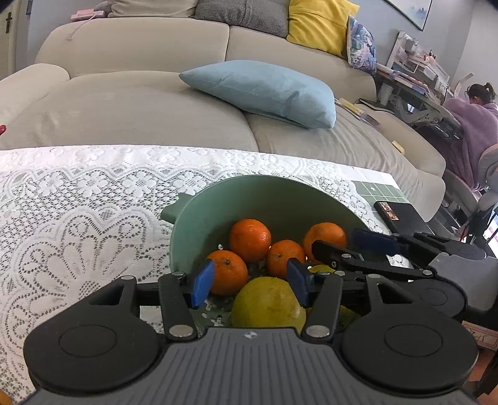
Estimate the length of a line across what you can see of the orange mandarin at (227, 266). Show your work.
Real size ≈ 4.3 cm
Opposite edges: (226, 250), (230, 296)
Size in pixels = √((230 - 226)² + (296 - 250)²) = 46 px
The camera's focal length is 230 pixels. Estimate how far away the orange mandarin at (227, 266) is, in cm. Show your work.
Depth = focal length · real size / size in pixels = 230 · 4.3 / 46 = 21.5 cm
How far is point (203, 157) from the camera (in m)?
0.39
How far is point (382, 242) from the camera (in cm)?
18.9
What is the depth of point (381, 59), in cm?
122.5
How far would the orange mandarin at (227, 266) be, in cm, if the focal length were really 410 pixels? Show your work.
Depth = focal length · real size / size in pixels = 410 · 4.3 / 46 = 38.3 cm
